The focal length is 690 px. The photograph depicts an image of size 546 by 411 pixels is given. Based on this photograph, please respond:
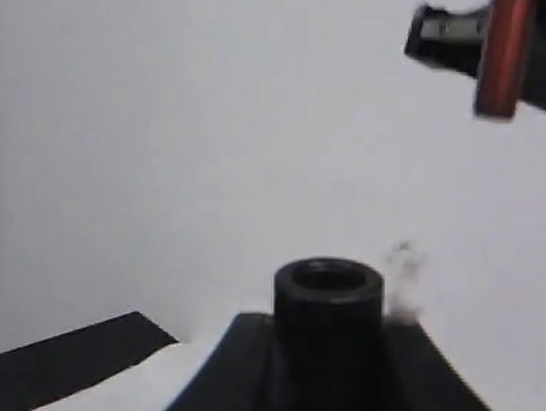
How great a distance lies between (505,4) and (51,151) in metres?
0.766

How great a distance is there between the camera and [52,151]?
0.836 metres

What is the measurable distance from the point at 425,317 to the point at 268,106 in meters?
0.252

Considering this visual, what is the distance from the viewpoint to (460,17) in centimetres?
22.1

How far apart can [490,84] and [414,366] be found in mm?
64

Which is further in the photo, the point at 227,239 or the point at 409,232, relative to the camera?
the point at 227,239

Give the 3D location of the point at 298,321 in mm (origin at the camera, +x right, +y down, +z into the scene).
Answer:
(4, 17, 105)

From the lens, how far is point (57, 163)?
83.5cm

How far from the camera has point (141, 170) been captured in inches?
30.83

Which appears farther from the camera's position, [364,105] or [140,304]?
[140,304]

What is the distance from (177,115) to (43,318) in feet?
1.087

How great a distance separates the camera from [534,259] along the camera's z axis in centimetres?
57.9

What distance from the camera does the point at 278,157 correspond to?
0.694 meters

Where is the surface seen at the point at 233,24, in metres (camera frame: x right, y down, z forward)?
(-0.039, -0.181, 0.692)

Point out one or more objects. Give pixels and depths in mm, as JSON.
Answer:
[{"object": "black sleeve", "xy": [329, 391], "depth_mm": 105}]

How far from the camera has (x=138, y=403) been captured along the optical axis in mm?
700

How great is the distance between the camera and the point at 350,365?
4.13 inches
